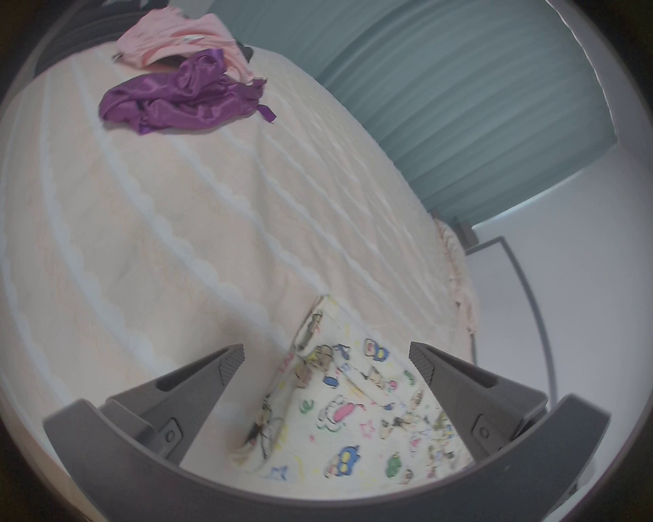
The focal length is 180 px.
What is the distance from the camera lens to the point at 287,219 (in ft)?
0.71

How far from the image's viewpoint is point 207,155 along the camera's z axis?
0.542 feet

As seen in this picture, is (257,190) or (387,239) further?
(387,239)

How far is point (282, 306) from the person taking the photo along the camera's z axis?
16.7 cm

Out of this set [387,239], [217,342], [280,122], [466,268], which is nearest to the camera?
[217,342]

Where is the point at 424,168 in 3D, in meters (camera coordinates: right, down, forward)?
(0.787, -0.737, 1.186)

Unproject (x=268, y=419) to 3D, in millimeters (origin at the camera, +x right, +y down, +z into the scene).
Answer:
(-45, 127, 106)

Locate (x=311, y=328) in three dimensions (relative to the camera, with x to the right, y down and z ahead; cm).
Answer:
(-1.4, 7.0, 17.7)

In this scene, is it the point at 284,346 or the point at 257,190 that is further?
the point at 257,190

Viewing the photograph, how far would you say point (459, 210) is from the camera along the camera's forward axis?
131.3 cm

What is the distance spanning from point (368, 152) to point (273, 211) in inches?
25.50

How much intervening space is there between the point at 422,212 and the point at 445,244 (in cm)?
26.7

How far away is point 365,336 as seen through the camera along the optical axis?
22.0 cm

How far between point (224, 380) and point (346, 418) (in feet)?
0.52

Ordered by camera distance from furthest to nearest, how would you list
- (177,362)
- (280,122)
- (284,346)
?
(280,122), (284,346), (177,362)

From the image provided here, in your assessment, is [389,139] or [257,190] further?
[389,139]

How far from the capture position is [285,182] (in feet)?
0.79

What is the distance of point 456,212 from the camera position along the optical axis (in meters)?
1.33

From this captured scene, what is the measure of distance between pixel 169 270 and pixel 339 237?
0.22 meters

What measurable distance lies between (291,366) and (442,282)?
0.73 metres

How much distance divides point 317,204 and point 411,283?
302 millimetres

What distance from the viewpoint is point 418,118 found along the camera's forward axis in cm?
94.6

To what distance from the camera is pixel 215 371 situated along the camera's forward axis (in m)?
0.06
